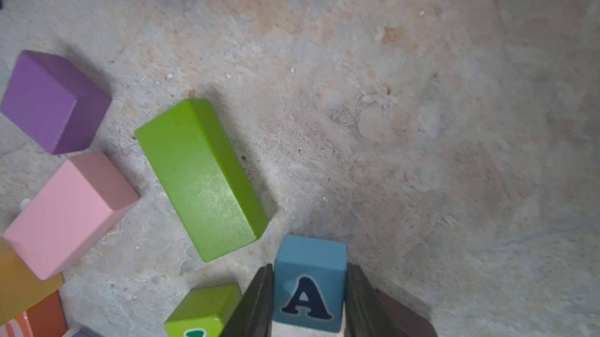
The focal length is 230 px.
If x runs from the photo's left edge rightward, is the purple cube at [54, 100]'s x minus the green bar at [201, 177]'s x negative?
yes
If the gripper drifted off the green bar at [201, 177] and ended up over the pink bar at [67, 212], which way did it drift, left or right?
left
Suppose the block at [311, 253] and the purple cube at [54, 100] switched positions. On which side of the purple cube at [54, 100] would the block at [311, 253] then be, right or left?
left
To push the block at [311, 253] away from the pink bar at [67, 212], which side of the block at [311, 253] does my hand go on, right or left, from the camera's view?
left
